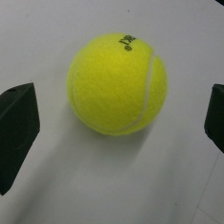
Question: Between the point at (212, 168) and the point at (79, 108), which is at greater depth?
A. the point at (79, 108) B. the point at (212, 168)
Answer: B

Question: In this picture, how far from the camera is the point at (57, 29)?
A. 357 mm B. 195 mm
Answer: B

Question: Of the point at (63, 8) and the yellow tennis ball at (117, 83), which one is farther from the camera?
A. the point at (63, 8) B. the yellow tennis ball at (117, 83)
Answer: A

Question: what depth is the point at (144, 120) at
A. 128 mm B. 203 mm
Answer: A

